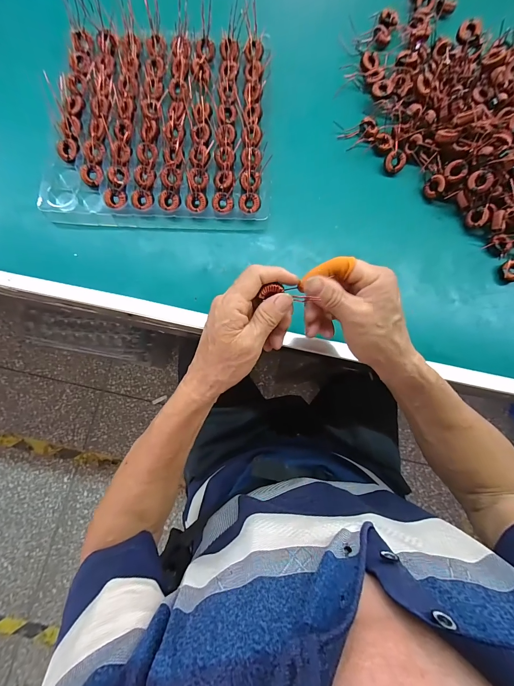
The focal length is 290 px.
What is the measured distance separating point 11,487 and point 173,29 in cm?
127.9

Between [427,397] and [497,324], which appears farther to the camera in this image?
[497,324]

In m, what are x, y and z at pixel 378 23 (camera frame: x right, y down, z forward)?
(0.175, -0.461, 0.424)

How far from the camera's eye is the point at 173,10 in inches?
14.99

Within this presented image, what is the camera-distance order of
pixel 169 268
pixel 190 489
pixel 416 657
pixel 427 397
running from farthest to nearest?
pixel 190 489, pixel 169 268, pixel 427 397, pixel 416 657

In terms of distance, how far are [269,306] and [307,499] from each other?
210 mm

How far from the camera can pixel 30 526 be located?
96.6 centimetres

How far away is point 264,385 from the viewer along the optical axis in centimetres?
107.1

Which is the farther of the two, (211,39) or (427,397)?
(211,39)

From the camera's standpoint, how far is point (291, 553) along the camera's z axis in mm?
209

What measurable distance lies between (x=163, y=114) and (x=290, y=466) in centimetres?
50.3

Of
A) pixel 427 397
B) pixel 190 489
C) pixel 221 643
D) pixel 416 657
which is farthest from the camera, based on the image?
pixel 190 489

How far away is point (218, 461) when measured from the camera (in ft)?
1.59

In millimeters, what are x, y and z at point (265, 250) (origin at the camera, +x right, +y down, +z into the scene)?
(12, -121, 383)

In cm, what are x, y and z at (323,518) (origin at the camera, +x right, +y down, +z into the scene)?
(5.8, 15.4, 25.8)

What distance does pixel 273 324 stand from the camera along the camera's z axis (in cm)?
25.8

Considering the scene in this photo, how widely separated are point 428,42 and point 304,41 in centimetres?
17.7

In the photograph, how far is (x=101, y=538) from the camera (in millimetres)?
288

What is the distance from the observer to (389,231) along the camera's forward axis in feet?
1.27

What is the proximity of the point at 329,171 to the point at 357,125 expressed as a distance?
8.4 centimetres

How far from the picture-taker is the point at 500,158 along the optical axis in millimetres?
344

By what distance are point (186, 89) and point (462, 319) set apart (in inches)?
18.49

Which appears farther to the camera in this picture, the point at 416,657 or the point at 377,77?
the point at 377,77
